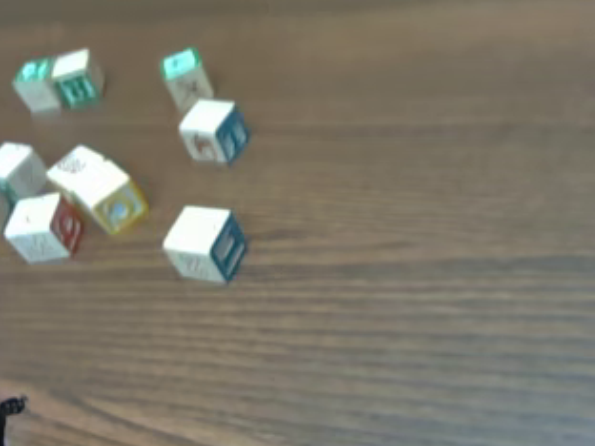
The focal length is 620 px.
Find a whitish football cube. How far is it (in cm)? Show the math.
Position in the image: (206, 243)
Endpoints: (167, 238), (244, 249)
Span in pixels = sqrt((244 - 167)**2 + (249 - 238)**2) = 78 px
Real span ~ 4.3 cm
Distance from the camera = focal length * real span / span in pixels = 620 * 4.3 / 78 = 34.2 cm
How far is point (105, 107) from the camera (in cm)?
50.9
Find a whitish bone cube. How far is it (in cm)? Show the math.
Position in the image: (44, 220)
Endpoints: (19, 201), (69, 256)
Span in pixels = sqrt((69 - 19)**2 + (256 - 201)**2) = 74 px
Real span ~ 4.7 cm
Distance from the camera = focal length * real span / span in pixels = 620 * 4.7 / 74 = 39.4 cm
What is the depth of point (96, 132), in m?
0.487
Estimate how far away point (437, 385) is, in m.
0.278
